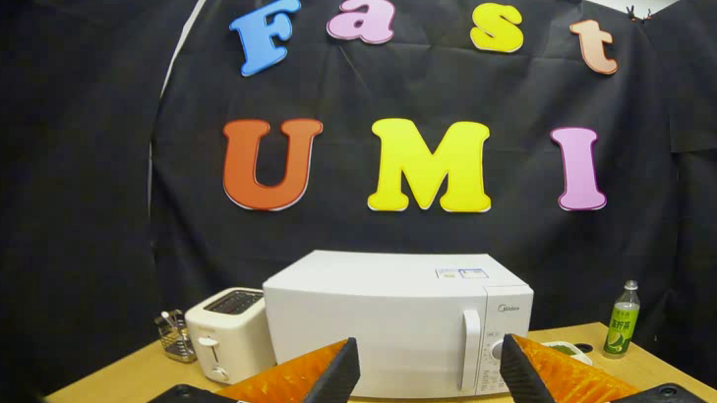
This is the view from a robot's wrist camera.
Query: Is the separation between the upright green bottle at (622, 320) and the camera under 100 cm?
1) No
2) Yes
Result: 2
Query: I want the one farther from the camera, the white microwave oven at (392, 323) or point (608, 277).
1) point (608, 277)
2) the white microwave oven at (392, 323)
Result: 1
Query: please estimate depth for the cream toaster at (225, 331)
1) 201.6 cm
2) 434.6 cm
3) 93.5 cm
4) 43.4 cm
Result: 4
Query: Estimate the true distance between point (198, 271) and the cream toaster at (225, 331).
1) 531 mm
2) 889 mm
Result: 1
